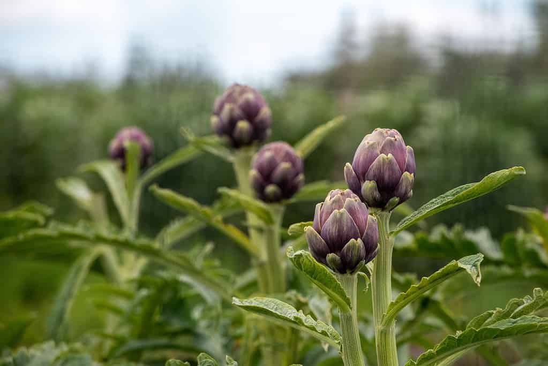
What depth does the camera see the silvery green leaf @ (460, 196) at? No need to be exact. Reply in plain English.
That's 100 cm.

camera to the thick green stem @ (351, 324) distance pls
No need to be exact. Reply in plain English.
Depth: 104 cm.

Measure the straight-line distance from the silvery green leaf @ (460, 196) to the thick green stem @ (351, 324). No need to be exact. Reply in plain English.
Close to 18 cm.

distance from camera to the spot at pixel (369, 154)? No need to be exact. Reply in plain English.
It's about 102 cm away.

